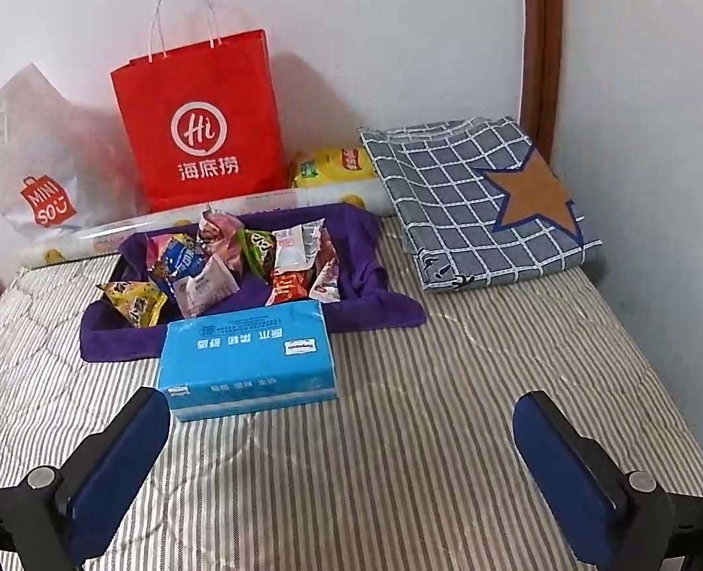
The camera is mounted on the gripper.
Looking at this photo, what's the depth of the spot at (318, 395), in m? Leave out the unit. 0.356
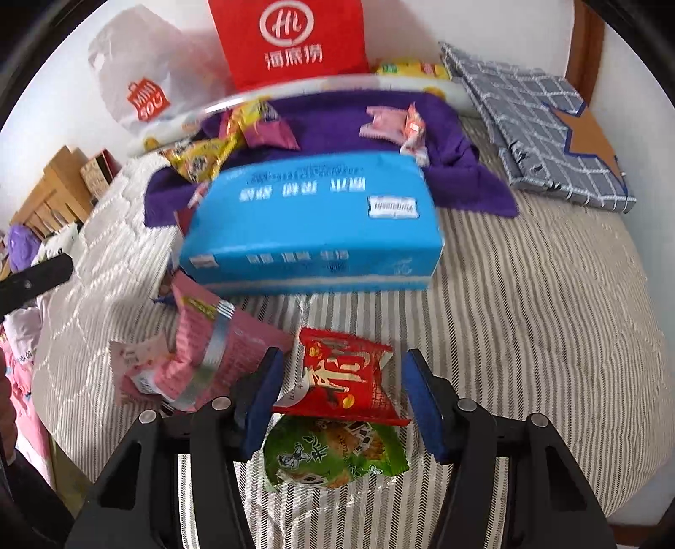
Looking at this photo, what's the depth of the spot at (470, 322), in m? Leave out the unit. 0.159
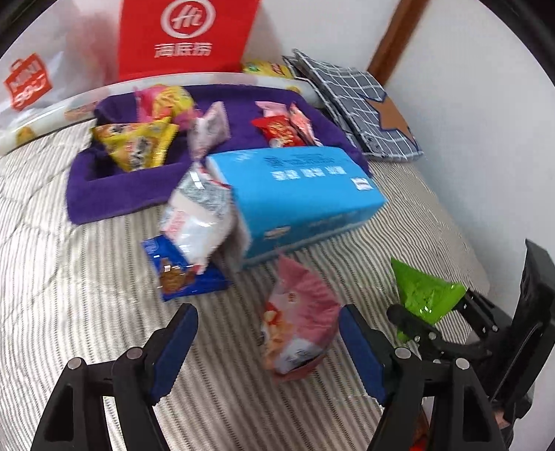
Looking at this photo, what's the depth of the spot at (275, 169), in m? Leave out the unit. 0.177
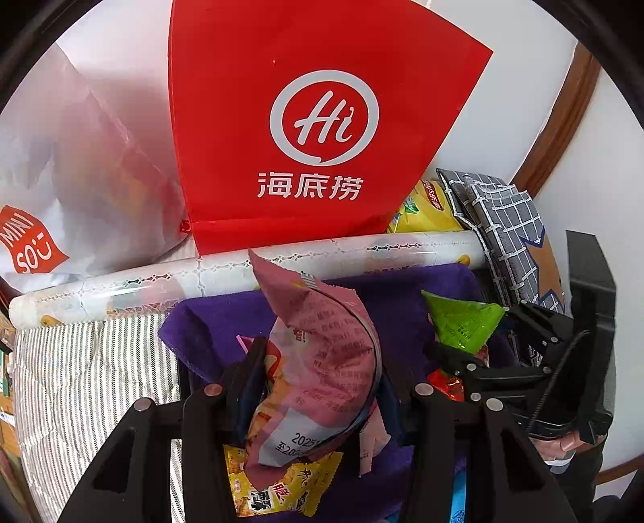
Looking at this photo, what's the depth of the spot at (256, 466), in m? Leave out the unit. 0.063
